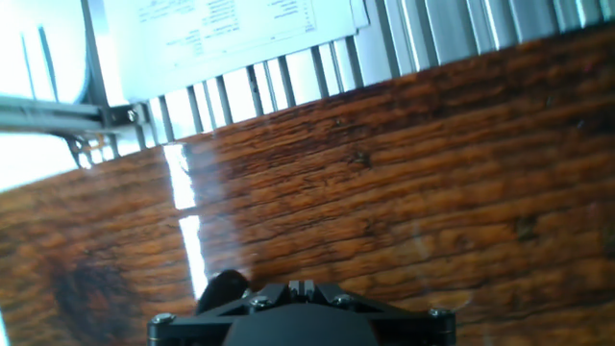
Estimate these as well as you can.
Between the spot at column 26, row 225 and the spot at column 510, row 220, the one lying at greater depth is the spot at column 26, row 225.
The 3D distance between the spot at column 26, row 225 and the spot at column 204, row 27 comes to 35.8 centimeters.
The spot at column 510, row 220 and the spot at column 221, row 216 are 31.5 centimeters apart.
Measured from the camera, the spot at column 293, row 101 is 49.0 centimeters away.
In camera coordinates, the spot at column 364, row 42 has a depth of 46.8 centimeters.
